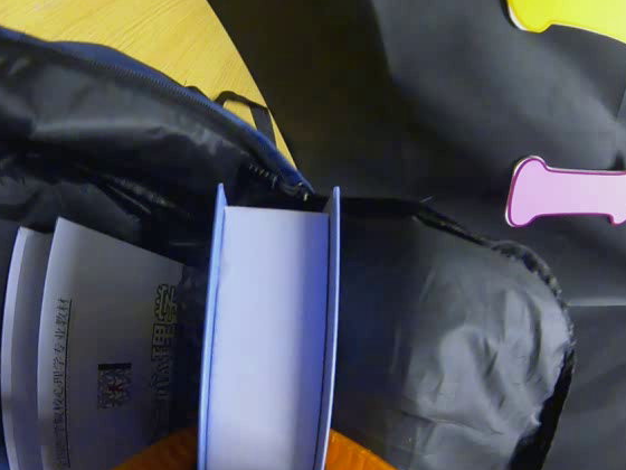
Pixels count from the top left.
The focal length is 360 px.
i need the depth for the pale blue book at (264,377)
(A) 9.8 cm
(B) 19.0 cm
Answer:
A
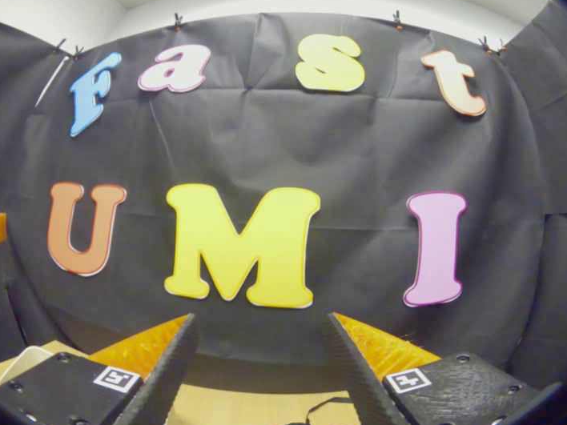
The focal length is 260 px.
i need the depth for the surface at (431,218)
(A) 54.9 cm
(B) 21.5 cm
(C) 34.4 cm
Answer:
A
